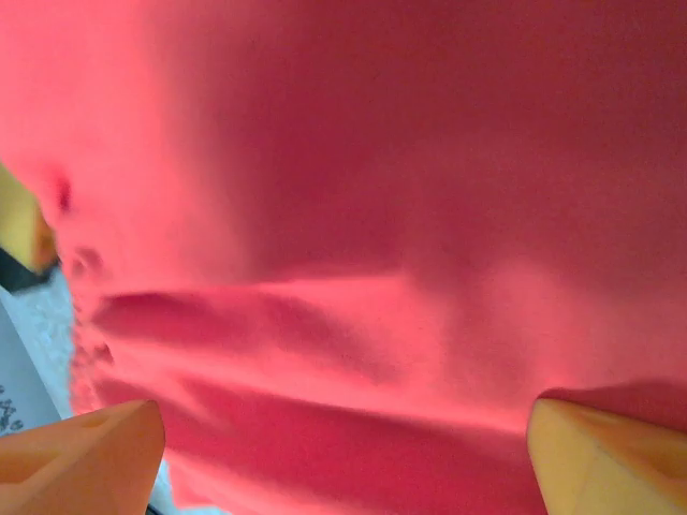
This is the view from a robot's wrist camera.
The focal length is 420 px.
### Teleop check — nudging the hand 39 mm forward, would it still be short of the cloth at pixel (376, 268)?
No.

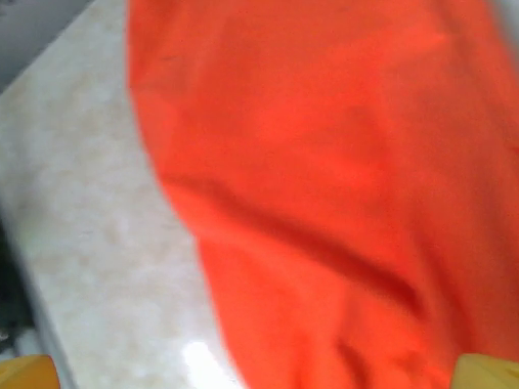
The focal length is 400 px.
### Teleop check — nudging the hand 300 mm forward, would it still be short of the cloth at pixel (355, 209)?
No.

